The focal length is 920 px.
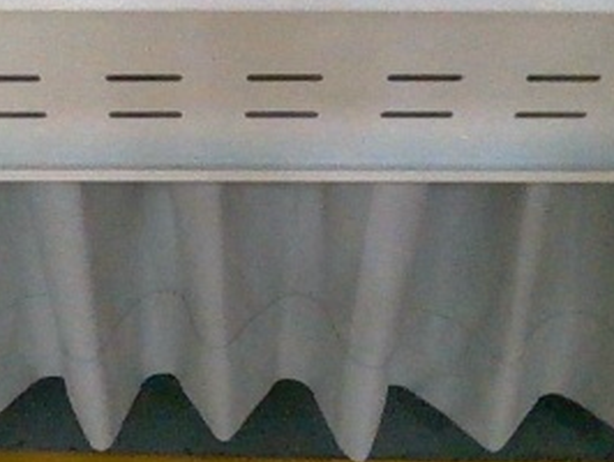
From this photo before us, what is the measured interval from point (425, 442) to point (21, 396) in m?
0.367

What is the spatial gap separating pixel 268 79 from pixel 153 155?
10.0cm

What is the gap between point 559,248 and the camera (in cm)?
76.0

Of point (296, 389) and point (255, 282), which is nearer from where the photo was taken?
point (255, 282)

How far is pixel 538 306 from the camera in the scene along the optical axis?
0.788m

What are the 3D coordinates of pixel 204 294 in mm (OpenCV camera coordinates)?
(-76, 46, 677)

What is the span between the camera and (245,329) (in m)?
0.724

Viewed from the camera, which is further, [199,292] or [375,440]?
[375,440]

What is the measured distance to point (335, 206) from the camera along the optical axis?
0.670m

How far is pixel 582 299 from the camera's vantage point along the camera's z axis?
78.5cm

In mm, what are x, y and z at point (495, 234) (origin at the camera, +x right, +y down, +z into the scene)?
(146, 2, 751)

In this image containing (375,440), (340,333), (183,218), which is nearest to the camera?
(183,218)

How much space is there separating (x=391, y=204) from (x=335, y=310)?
137 millimetres

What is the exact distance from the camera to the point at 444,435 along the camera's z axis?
856mm

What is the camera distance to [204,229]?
64.0 cm

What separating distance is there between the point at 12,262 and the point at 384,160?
1.094 feet

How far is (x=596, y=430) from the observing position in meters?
0.860

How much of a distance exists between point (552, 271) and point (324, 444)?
257 mm

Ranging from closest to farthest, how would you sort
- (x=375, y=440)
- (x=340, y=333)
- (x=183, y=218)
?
(x=183, y=218) → (x=340, y=333) → (x=375, y=440)

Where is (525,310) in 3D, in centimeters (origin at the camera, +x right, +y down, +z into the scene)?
(16.8, 6.1, 74.9)

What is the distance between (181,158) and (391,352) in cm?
25.6

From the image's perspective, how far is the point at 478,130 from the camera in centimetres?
55.9
